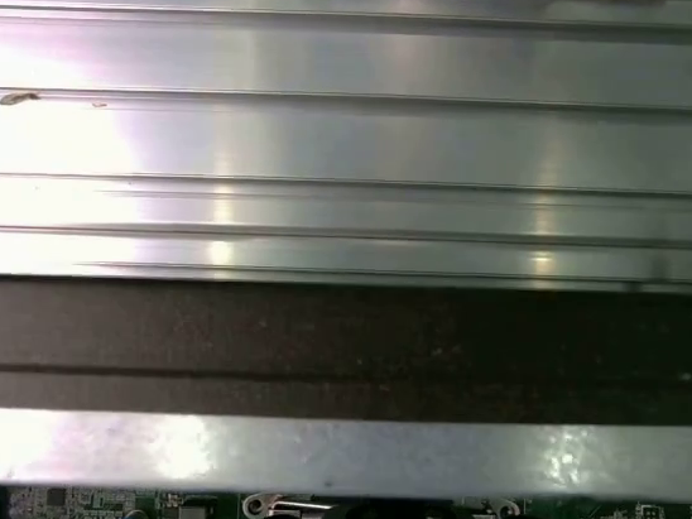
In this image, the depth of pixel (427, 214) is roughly 0.235 m.
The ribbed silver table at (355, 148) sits 0.233 m from the camera.
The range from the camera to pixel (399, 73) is 0.231 m.
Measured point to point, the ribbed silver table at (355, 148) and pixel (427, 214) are 0.045 m apart.
